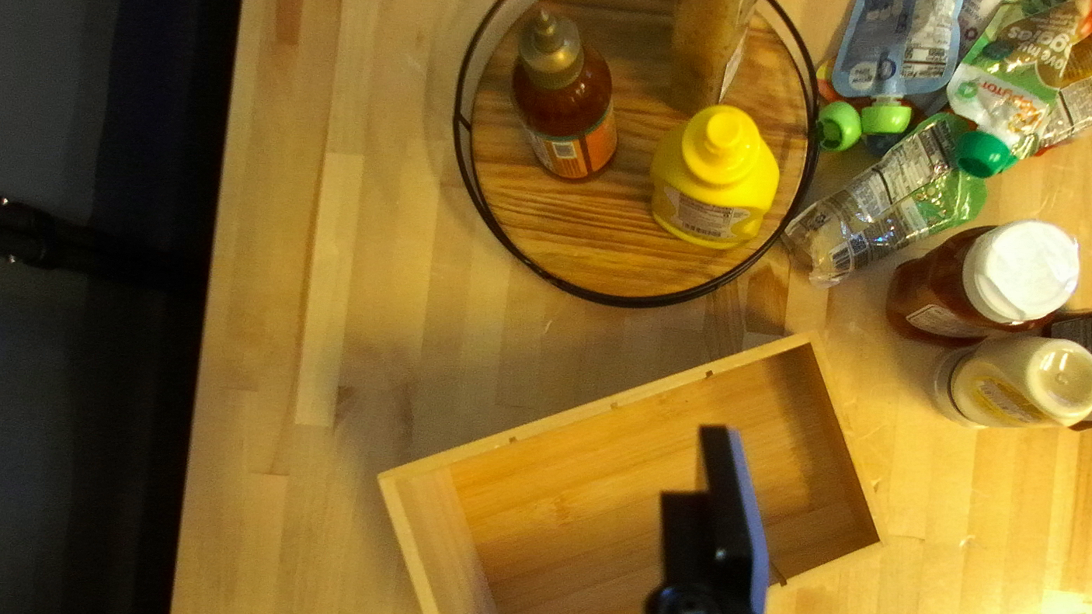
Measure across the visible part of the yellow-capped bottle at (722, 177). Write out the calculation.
Actual size ≈ 6.9 cm
Endpoints: (654, 155), (774, 195)
Size in the image = sqrt((774 - 654)^2 + (195 - 155)^2) = 126 px
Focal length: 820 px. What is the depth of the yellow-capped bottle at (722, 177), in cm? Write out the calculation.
Distance from the camera = focal length * actual size / size in the image = 820 * 6.9 / 126 = 44.9 cm
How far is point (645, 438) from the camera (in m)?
0.564
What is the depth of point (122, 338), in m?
0.718
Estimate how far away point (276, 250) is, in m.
0.581
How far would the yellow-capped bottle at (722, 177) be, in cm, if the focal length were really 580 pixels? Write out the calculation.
Distance from the camera = focal length * actual size / size in the image = 580 * 6.9 / 126 = 31.8 cm
